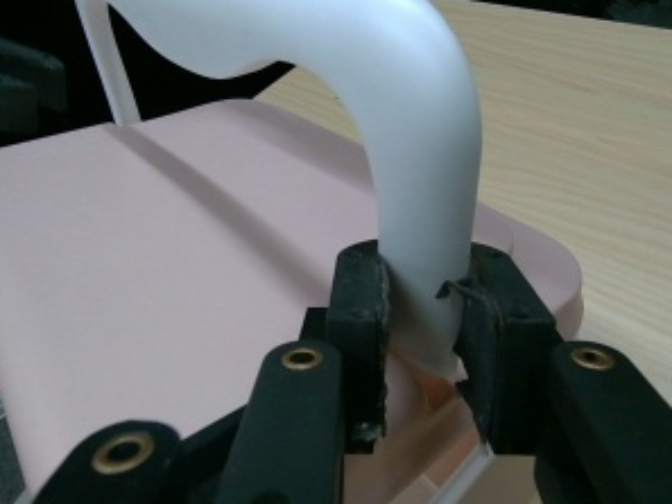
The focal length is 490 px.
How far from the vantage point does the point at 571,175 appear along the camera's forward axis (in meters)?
0.364

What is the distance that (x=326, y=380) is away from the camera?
6.5 cm

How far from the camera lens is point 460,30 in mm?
550

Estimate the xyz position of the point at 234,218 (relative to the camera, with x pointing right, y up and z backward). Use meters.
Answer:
(-0.034, 0.012, -0.171)

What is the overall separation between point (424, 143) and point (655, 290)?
279mm

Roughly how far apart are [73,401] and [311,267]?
0.201ft

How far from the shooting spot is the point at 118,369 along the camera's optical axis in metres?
0.102

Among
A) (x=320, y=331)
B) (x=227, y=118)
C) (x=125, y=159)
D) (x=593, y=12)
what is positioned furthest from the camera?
(x=593, y=12)

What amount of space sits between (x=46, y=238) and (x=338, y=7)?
0.143 meters

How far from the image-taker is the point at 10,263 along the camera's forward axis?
0.529 feet

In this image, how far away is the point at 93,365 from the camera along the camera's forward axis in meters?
0.104

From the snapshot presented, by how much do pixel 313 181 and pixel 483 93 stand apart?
341mm

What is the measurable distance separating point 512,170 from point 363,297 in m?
0.347

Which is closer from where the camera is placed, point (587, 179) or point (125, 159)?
point (125, 159)

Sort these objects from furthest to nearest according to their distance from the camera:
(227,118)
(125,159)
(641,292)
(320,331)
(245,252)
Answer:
(641,292) → (227,118) → (125,159) → (245,252) → (320,331)

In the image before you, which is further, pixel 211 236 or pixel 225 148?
pixel 225 148

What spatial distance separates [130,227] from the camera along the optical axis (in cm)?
17.5

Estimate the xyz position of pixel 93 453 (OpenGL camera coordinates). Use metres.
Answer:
(-0.027, -0.022, -0.057)

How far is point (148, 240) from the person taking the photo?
16.7 cm

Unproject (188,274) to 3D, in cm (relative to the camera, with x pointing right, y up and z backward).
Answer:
(-4.1, -0.6, -14.1)

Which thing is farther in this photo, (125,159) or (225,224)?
(125,159)

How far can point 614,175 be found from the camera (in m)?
0.351
